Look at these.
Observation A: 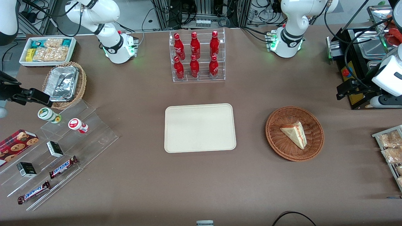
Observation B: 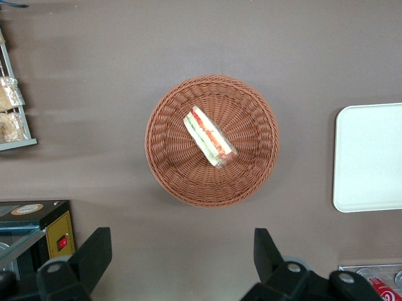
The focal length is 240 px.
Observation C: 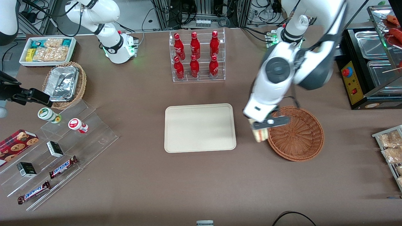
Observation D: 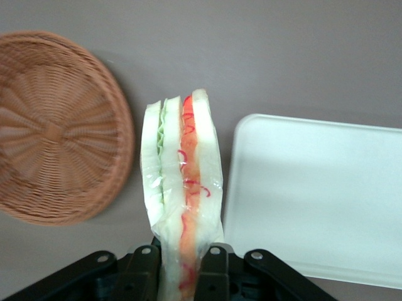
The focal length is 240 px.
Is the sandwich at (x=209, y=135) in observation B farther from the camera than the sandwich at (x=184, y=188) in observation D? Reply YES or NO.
YES.
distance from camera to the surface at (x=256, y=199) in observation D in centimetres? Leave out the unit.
40.8
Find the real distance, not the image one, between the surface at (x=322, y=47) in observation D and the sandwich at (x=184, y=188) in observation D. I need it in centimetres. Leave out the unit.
34.3
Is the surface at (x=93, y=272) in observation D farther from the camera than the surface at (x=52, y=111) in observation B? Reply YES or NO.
NO.
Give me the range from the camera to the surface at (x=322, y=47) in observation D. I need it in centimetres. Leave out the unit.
36.2
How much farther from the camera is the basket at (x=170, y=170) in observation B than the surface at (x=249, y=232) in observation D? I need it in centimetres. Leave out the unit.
16.0
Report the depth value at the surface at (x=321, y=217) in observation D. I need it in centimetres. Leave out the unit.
40.4
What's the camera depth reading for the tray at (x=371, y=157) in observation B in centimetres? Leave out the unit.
59.3
